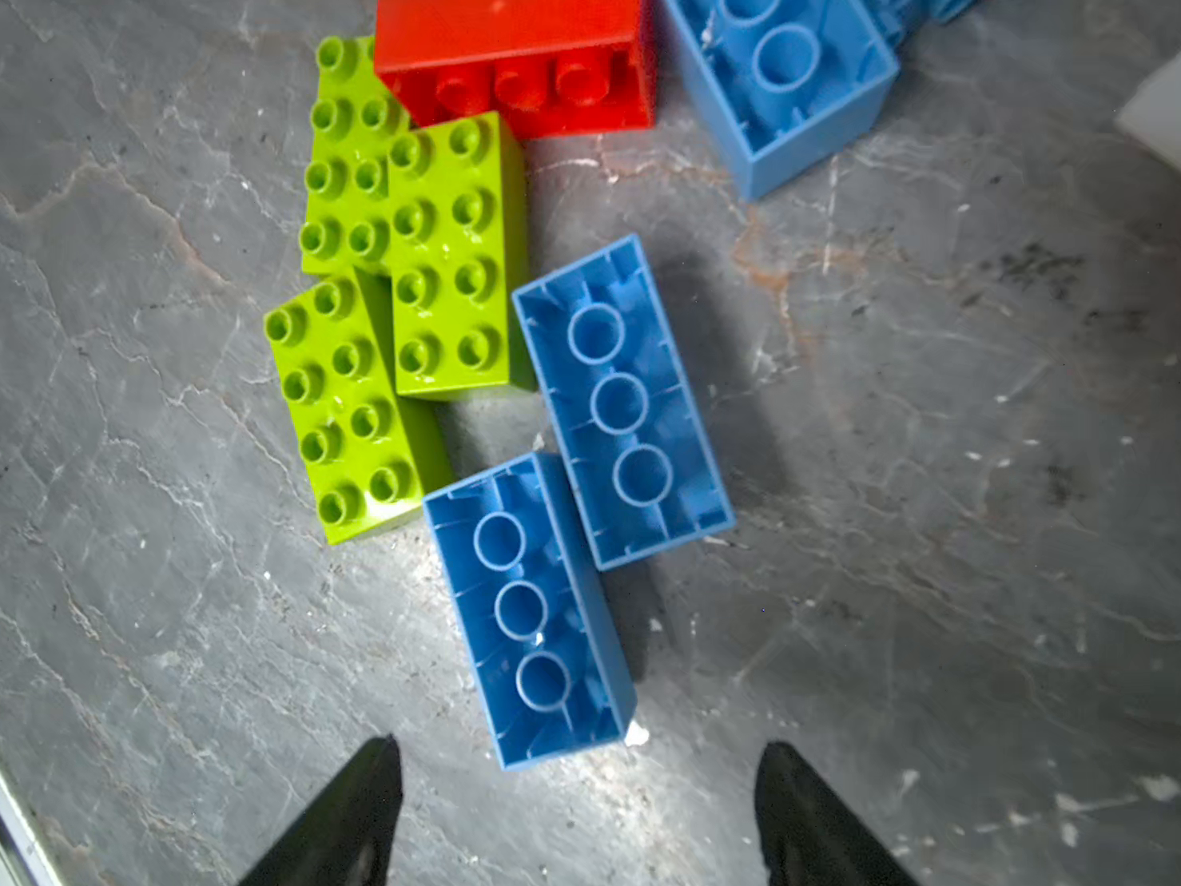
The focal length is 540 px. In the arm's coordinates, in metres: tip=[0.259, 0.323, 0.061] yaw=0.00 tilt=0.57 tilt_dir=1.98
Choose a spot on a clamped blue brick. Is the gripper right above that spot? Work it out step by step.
Clamped blue brick: at (652, 500)
Spot straight below the gripper: (607, 699)
Offset right in the picture ~ 0.011 m
Offset up in the picture ~ 0.042 m
Picture right, in the arm's axes = (cos(yaw), sin(yaw)) = (cos(0.00), sin(0.00)) = (1.000, 0.000)
Picture up, in the arm's axes = (-sin(yaw), cos(yaw)) = (0.000, 1.000)
Move = offset right * picture right + offset up * picture up = 0.011 * (1.000, 0.000) + 0.042 * (0.000, 1.000) = (0.011, 0.042) m
Goal = tip + move = (0.259, 0.323) + (0.011, 0.042) = (0.270, 0.365) m
Distance to move = sqrt(0.011**2 + 0.042**2) = 0.043 m
Lined up (within 0.02 m)? 0.043 >= 0.02, so no
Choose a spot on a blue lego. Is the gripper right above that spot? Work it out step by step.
Blue lego: at (785, 57)
Spot straight below the gripper: (607, 699)
Offset right in the picture ~ 0.041 m
Offset up in the picture ~ 0.133 m
Picture right, in the arm's axes = (cos(yaw), sin(yaw)) = (cos(0.00), sin(0.00)) = (1.000, 0.000)
Picture up, in the arm's axes = (-sin(yaw), cos(yaw)) = (0.000, 1.000)
Move = offset right * picture right + offset up * picture up = 0.041 * (1.000, 0.000) + 0.133 * (0.000, 1.000) = (0.041, 0.133) m
Goal = tip + move = (0.259, 0.323) + (0.041, 0.133) = (0.300, 0.456) m
Distance to move = sqrt(0.041**2 + 0.133**2) = 0.139 m
Lined up (within 0.02 m)? 0.139 >= 0.02, so no
